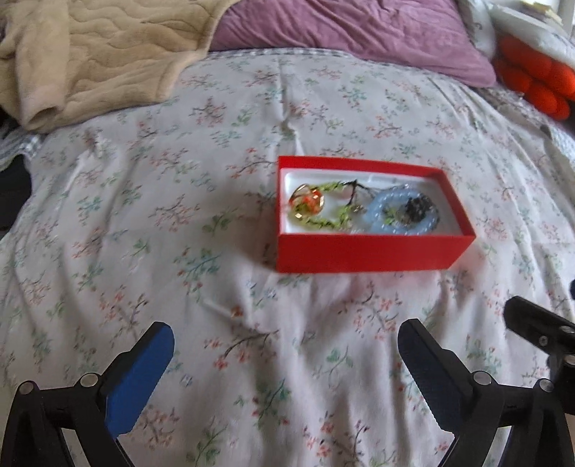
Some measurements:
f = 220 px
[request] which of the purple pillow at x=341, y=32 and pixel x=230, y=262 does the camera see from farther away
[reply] purple pillow at x=341, y=32
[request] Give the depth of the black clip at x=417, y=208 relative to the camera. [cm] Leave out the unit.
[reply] 22.7
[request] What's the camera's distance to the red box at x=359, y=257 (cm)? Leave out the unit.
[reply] 21.3
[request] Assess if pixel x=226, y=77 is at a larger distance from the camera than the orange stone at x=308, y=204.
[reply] yes
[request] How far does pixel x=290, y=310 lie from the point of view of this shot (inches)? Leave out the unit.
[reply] 8.3
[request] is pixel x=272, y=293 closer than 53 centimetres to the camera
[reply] yes
